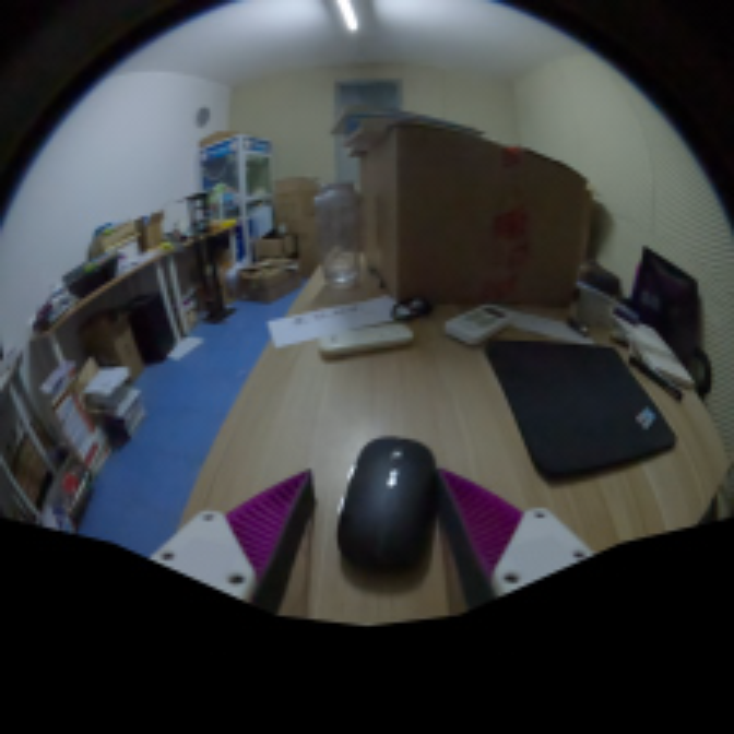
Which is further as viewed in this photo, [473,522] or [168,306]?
[168,306]

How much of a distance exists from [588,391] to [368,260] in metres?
0.609

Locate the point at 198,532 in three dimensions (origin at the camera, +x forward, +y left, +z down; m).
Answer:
(0.076, 0.061, 0.060)

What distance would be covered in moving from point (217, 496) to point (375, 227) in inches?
22.66

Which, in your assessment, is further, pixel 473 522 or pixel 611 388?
pixel 611 388

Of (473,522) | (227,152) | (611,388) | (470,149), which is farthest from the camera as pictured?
(227,152)

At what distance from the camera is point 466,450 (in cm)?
21.9

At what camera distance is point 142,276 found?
5.675 feet

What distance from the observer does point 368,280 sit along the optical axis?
23.56 inches

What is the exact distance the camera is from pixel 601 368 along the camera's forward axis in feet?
0.980

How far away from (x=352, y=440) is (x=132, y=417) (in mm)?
1478

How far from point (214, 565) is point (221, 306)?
2.528 metres

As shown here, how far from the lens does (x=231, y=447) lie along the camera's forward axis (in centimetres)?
22.2

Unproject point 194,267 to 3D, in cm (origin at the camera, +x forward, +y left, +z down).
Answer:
(232.4, 169.7, -97.5)

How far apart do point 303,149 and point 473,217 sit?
356.3 centimetres

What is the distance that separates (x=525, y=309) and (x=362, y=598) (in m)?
0.524

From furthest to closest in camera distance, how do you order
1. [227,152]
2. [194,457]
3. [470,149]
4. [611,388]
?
[227,152], [194,457], [470,149], [611,388]

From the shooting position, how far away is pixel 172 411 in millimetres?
1252

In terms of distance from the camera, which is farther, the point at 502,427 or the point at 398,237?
the point at 398,237

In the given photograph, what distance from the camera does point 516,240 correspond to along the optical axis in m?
0.416

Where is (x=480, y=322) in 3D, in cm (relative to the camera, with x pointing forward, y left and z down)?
(38.0, -15.8, -6.1)

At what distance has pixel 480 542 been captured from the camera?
80 mm

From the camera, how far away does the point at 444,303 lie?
0.480 metres
